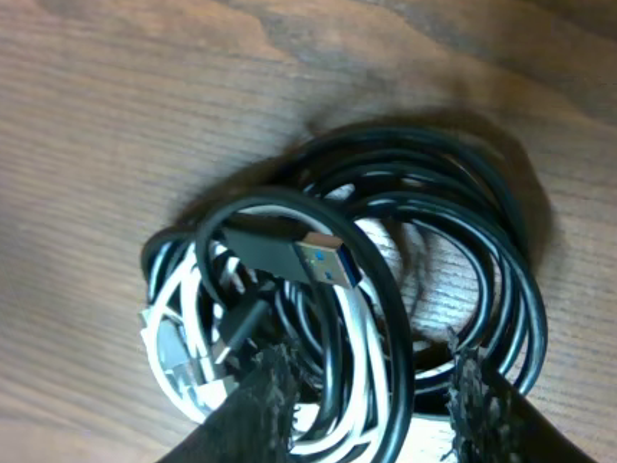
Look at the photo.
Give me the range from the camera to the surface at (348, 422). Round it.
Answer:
5 inches
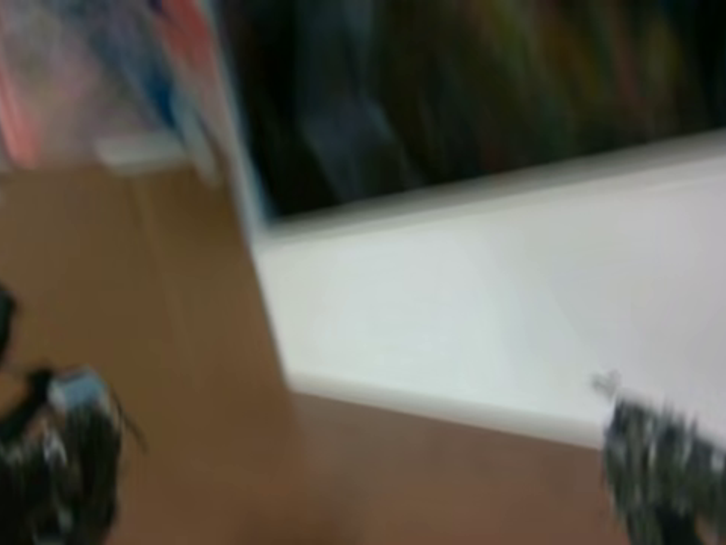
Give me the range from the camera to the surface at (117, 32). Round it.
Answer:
38 inches
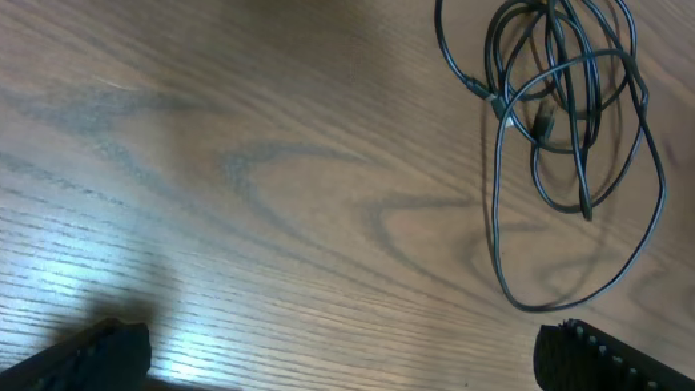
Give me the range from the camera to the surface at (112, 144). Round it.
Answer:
10 inches
